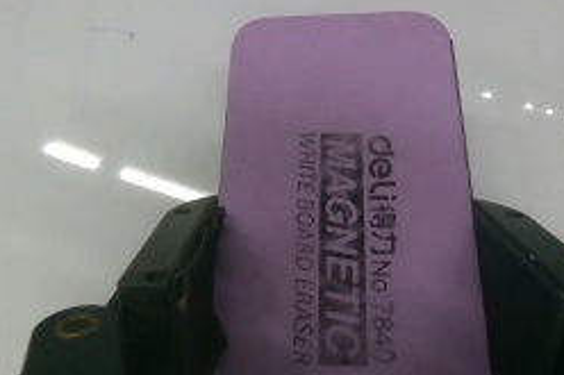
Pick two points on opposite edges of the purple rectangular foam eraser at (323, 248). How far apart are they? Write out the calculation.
Real size ≈ 4.3 cm
Opposite edges: (219, 248), (474, 248)
Size in pixels = 474 - 219 = 255 px
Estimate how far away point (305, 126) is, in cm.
9.1
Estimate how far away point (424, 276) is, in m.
0.08
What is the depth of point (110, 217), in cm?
14.8
